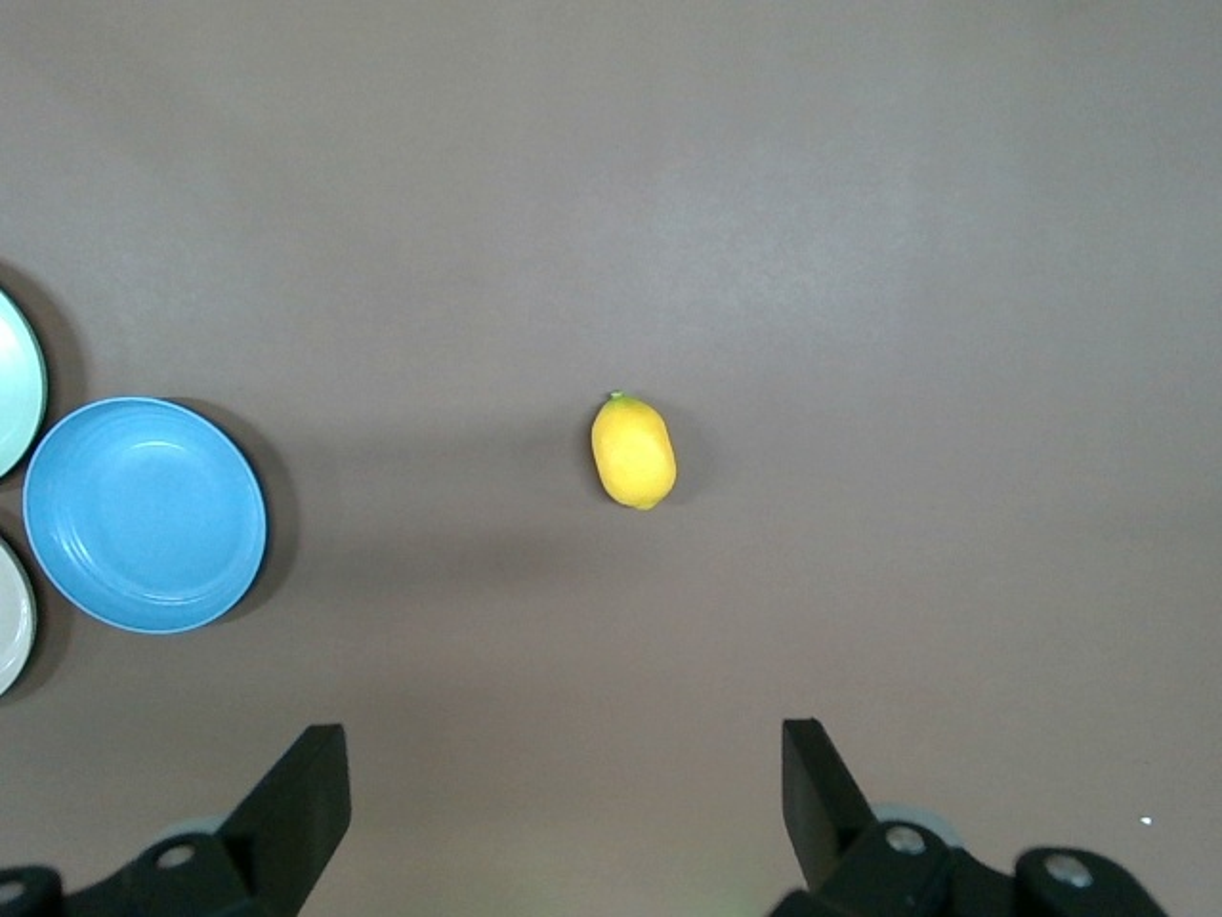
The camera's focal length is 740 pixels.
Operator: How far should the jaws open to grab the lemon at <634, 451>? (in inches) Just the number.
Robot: 2.3
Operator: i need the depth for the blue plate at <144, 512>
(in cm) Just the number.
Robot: 61.7
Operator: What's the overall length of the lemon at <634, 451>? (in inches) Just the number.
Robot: 3.6
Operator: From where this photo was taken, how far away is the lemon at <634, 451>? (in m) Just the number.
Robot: 0.544
